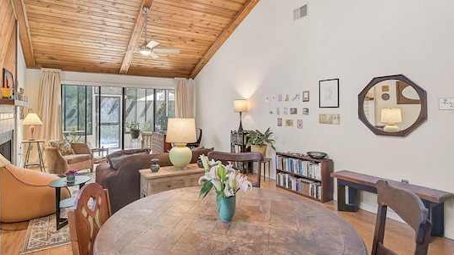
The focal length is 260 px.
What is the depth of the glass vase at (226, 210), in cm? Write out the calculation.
Opposite edges: (227, 197), (227, 222)
True size ≈ 12.7 cm
Size in pixels = 222 - 197 = 25 px
Depth = focal length * true size / size in pixels = 260 * 12.7 / 25 = 132.1 cm
